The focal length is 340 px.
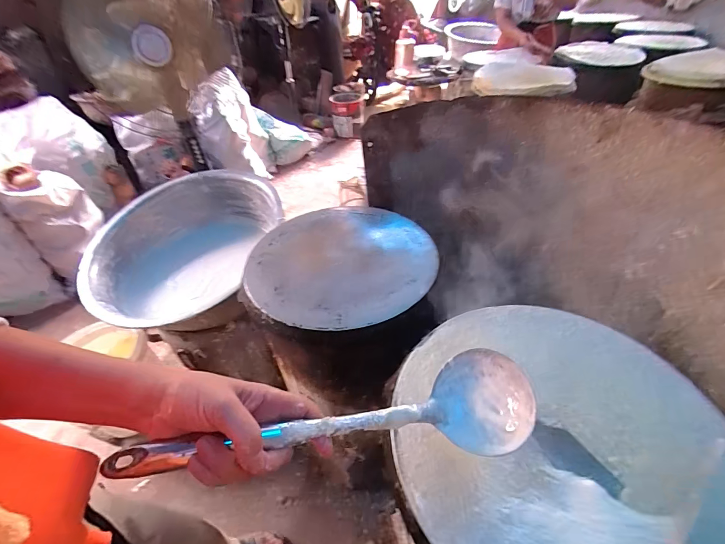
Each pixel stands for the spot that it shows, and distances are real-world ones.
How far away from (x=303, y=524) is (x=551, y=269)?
43.53 inches

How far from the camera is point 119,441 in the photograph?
100.5 centimetres

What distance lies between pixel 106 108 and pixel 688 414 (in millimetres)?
2955

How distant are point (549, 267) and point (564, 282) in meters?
0.060

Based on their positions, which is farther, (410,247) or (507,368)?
(410,247)

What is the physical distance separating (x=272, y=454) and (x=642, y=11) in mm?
2923

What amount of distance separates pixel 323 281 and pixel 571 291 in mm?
810

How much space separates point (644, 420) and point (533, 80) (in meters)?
1.366

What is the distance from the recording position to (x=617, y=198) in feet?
2.690

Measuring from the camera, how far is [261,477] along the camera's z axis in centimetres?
114.9

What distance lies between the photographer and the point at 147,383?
262mm

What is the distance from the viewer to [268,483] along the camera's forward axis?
45.03 inches

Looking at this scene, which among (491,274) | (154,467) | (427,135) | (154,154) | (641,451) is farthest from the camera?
(154,154)

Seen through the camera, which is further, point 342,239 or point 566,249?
point 566,249

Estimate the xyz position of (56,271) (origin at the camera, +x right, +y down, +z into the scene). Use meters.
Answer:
(-1.575, -0.004, 1.763)

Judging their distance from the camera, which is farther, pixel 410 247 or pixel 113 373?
pixel 410 247

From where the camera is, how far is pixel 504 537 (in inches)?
13.06

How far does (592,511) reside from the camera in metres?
0.335

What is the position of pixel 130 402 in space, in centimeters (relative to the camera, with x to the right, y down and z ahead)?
(-17.7, 10.0, 26.3)

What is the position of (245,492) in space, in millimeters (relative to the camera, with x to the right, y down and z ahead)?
(-384, 723, 1124)

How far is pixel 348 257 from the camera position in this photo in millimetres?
658

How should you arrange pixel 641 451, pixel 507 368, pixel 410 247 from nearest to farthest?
1. pixel 507 368
2. pixel 641 451
3. pixel 410 247

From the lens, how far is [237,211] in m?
1.164
